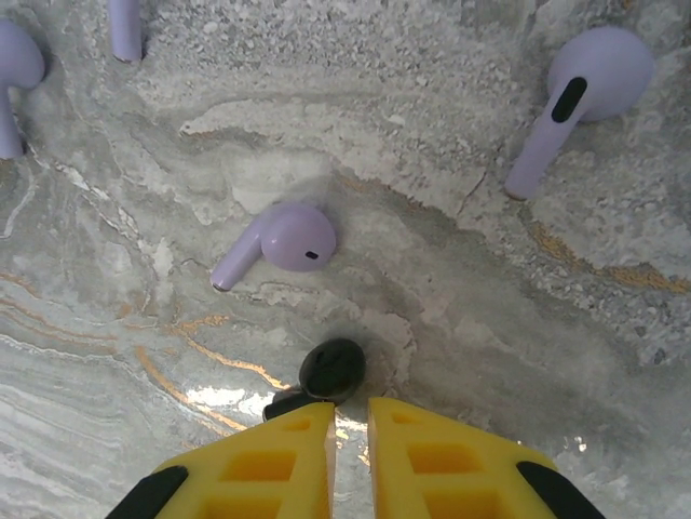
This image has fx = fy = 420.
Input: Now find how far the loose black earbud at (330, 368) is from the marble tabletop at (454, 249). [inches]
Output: 1.5
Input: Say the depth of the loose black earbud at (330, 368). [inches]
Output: 3.6
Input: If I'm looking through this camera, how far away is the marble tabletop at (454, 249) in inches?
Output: 3.7
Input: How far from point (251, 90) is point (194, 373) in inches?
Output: 2.9
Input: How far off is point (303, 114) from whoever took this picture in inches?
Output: 3.7
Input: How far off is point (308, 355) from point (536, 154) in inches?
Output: 2.5
